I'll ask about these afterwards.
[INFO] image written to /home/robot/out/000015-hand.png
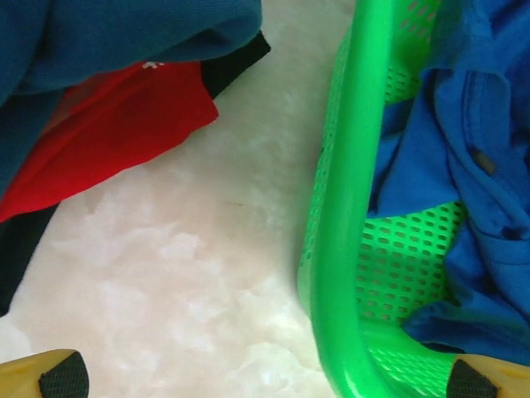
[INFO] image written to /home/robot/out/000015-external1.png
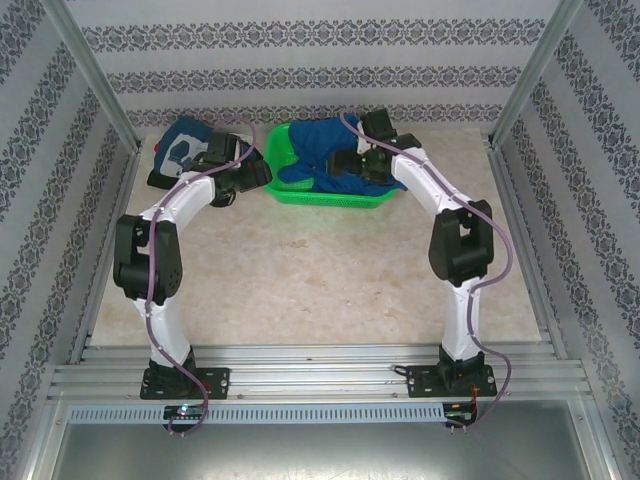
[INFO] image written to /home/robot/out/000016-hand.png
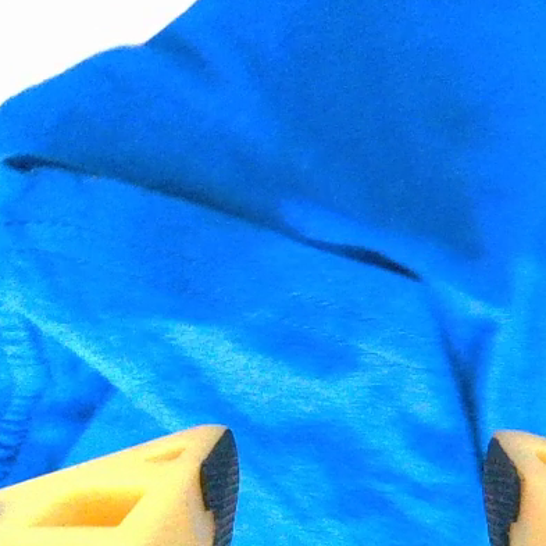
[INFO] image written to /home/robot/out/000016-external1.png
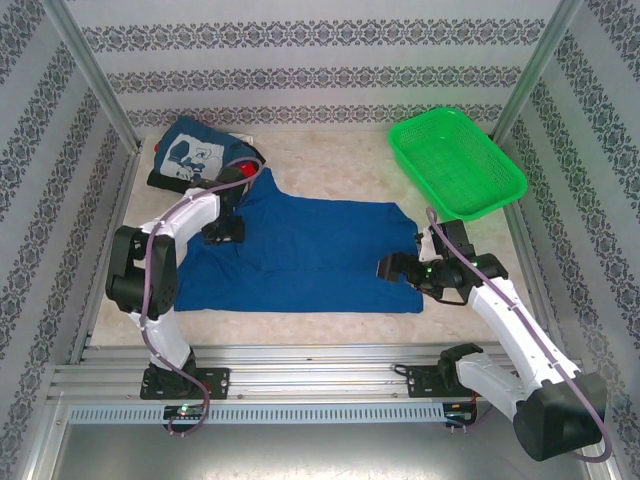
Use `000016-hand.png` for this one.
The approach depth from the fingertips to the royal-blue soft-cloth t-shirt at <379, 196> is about 5.3 cm.
